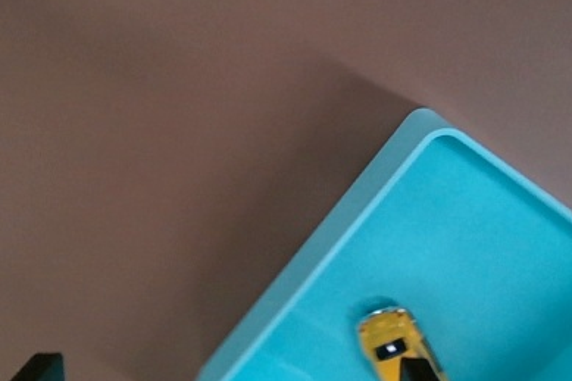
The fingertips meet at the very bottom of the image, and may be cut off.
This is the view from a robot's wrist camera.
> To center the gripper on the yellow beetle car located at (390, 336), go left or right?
right
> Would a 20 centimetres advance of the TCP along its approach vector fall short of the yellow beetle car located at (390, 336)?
yes
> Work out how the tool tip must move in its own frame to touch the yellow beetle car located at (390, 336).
right 10.2 centimetres; down 10.3 centimetres; forward 25.7 centimetres
